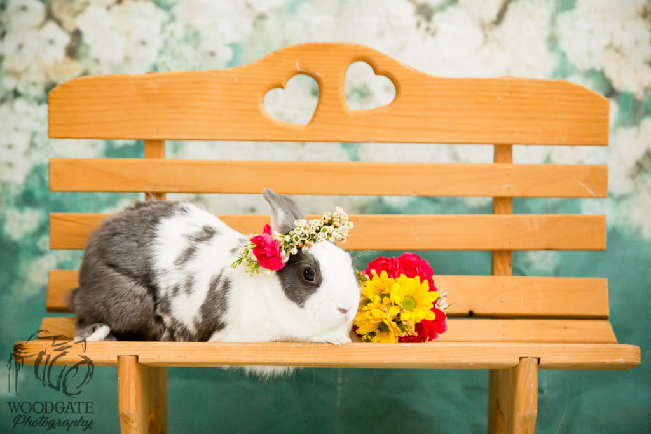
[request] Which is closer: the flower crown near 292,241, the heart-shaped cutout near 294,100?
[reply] flower crown
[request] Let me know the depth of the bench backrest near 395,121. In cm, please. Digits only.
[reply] 96
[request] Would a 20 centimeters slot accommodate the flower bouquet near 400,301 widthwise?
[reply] Yes
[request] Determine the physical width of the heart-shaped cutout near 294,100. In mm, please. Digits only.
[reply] 61
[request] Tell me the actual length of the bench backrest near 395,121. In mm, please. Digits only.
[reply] 702
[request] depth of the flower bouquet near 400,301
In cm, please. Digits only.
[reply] 79
